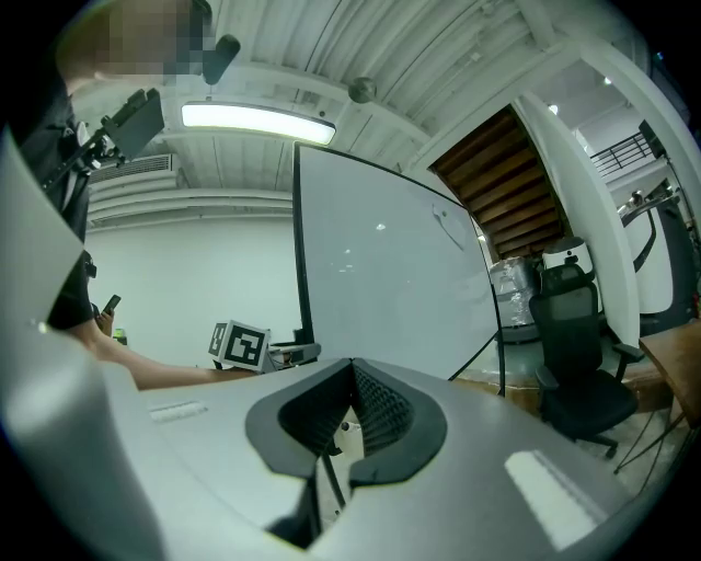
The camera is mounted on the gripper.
### Which lies at a shorter distance from the camera: the surface at column 494, row 230 or the surface at column 485, row 250?
the surface at column 494, row 230

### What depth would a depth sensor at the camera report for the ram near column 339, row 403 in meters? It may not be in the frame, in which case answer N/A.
N/A

### Between the surface at column 262, row 261 and the surface at column 416, row 293, which is nearer the lens?
the surface at column 416, row 293

### Locate the whiteboard and estimate the distance from the camera (meters). It may not be in the frame, in which case answer N/A.
column 383, row 264, 0.50 m

